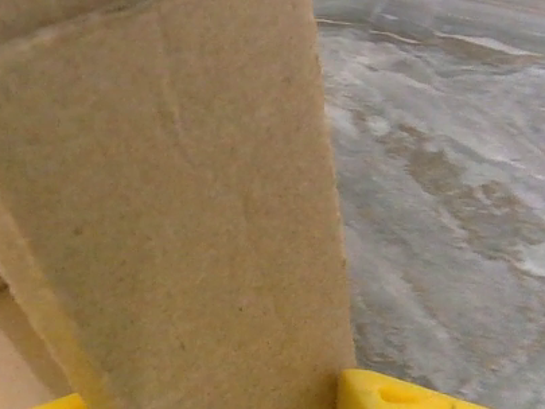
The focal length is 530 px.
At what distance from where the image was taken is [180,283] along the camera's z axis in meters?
0.063

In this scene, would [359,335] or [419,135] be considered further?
[419,135]

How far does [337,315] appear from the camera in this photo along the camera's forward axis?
0.089 metres

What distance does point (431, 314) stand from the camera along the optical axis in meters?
0.333

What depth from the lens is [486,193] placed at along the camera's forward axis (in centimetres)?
34.4

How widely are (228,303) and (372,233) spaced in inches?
11.67

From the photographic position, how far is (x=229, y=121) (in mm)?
63

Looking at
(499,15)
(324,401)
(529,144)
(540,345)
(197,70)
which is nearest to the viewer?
(197,70)

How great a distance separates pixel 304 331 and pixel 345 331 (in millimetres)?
11

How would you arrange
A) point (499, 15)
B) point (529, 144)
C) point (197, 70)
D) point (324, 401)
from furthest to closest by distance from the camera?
point (499, 15) → point (529, 144) → point (324, 401) → point (197, 70)

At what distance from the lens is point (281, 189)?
0.238 ft

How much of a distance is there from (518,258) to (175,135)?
317mm

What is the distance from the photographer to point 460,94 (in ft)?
1.204

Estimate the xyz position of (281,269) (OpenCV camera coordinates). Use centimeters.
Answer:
(0.1, 0.9, 7.6)

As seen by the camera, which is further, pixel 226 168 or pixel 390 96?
pixel 390 96

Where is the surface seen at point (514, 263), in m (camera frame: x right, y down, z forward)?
(0.147, 0.036, 0.328)

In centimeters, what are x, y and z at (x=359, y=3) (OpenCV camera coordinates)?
(6.7, -15.6, 40.9)

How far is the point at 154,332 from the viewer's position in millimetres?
62

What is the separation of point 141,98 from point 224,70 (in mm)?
11

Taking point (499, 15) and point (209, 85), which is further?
point (499, 15)

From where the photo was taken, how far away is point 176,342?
0.212ft

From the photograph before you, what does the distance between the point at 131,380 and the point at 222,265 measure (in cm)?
1.8
